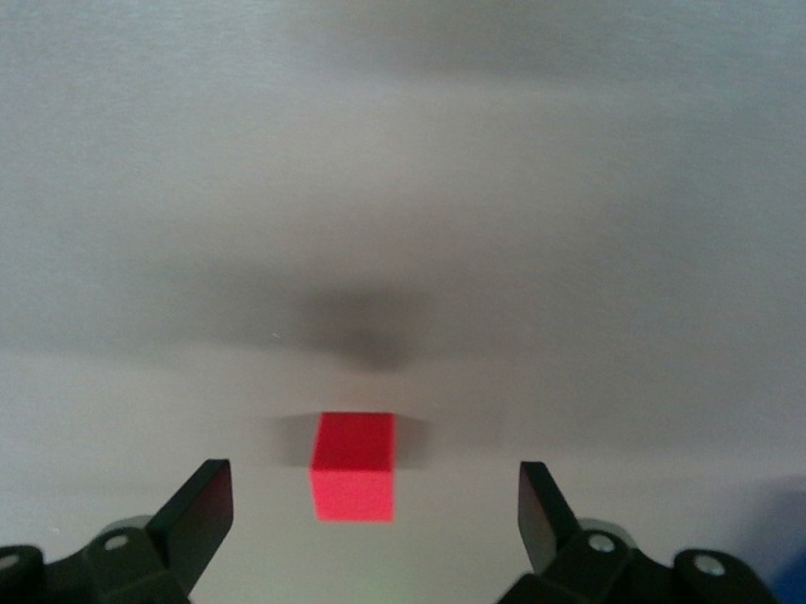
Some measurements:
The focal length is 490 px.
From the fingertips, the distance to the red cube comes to 4 cm.
